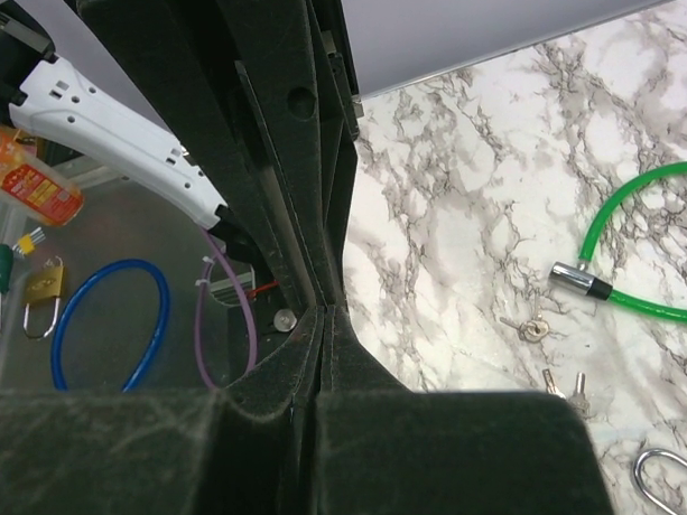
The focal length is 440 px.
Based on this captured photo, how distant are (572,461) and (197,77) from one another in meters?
0.118

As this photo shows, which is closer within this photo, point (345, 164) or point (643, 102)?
point (345, 164)

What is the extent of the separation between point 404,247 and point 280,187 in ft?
1.341

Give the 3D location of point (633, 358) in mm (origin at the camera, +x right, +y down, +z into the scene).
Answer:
(277, 97, 414)

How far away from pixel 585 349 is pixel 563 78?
373mm

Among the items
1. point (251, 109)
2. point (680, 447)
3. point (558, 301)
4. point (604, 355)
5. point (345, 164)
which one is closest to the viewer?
point (251, 109)

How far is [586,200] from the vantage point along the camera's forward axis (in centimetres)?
49.9

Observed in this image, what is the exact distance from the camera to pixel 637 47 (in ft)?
1.896

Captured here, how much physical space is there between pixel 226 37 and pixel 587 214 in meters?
0.482

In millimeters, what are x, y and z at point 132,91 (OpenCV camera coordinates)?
(-317, -250, 657)

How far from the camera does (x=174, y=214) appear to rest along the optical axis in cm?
66.4

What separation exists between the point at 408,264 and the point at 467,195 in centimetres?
11.7

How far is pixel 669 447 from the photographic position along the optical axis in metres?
0.376

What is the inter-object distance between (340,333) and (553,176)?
497 mm

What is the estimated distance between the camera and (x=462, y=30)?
647 millimetres

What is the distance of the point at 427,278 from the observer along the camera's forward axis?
51.0cm

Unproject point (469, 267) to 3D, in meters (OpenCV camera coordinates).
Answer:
(0.143, 0.011, 0.502)

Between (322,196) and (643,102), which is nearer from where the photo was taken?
(322,196)

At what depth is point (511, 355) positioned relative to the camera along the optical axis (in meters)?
0.445

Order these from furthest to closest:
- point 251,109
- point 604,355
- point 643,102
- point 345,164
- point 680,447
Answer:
point 643,102 → point 604,355 → point 680,447 → point 345,164 → point 251,109

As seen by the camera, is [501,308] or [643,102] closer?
[501,308]

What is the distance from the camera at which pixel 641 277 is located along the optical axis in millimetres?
445

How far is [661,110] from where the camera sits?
52.5cm
